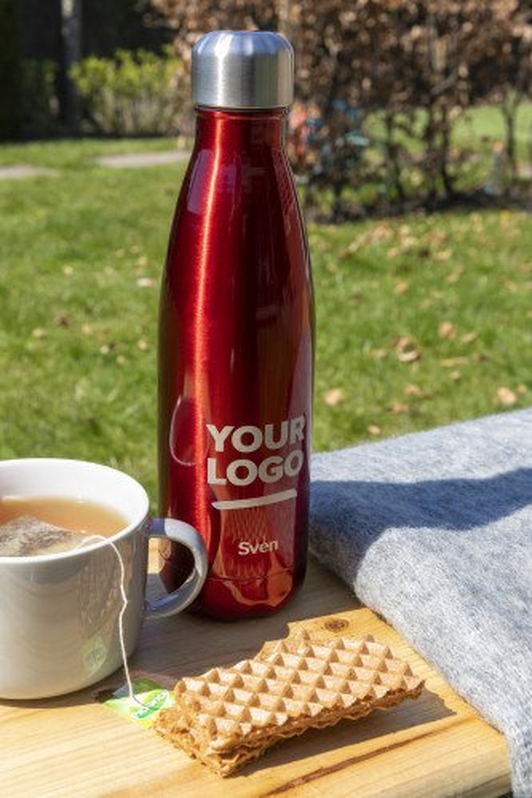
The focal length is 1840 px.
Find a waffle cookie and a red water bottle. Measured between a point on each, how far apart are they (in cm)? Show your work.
Waffle cookie: pixel (283, 696), depth ≈ 77.8 cm
Red water bottle: pixel (237, 334), depth ≈ 82.4 cm
Gap in the image plane ≈ 15.7 cm
Depth gap = 82.4 − 77.8 = 4.6 cm
Distance = √(gap in the image plane² + depth gap²) = √(15.7² + 4.6²) = 16.4 cm
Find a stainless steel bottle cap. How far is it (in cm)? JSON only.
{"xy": [243, 71], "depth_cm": 78.3}
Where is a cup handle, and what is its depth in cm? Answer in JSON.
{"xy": [195, 575], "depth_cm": 83.2}
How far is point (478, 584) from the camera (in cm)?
85.1
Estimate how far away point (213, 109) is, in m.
0.802
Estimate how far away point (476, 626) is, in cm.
82.1
